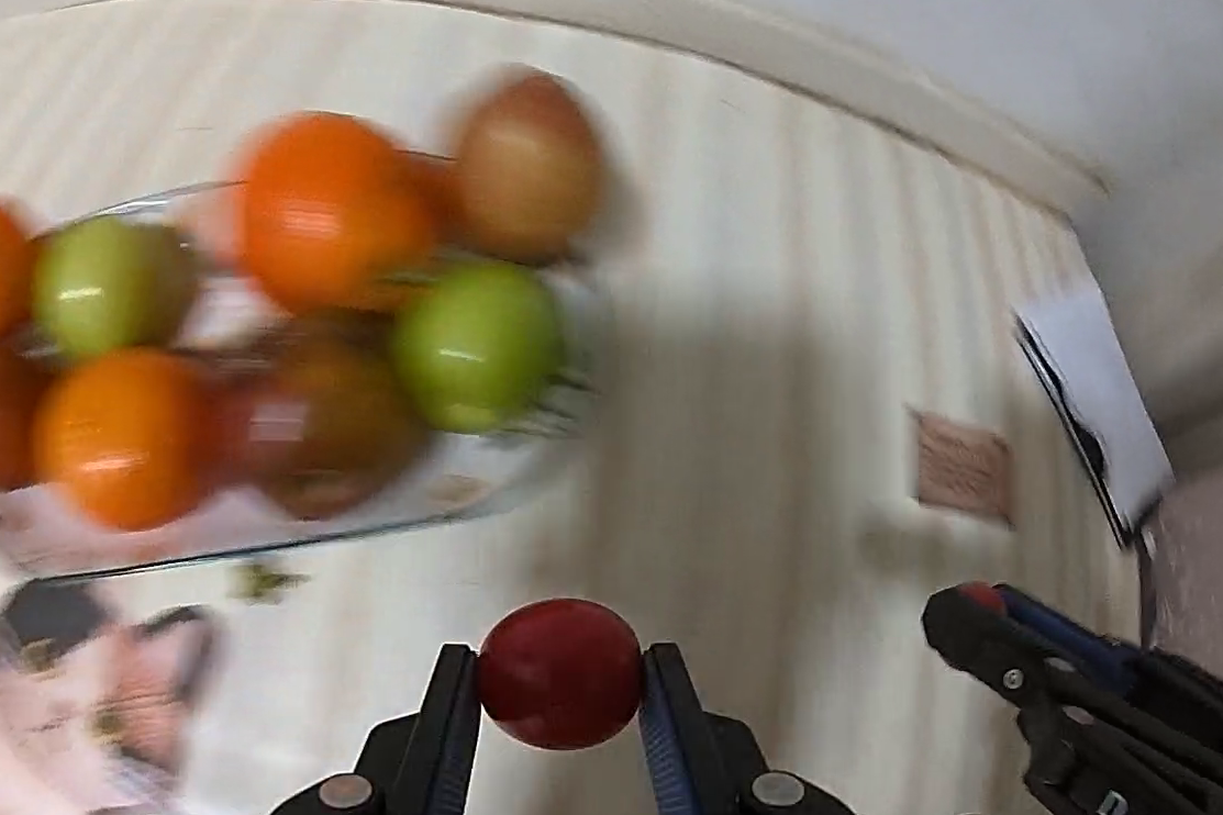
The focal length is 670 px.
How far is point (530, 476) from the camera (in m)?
0.236
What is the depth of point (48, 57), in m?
0.270
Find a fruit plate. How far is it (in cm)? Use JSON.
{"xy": [467, 477], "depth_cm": 23.8}
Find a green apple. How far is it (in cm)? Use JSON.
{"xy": [479, 343], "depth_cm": 20.5}
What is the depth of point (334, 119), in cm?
19.9
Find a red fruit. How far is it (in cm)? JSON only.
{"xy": [558, 670], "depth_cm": 11.3}
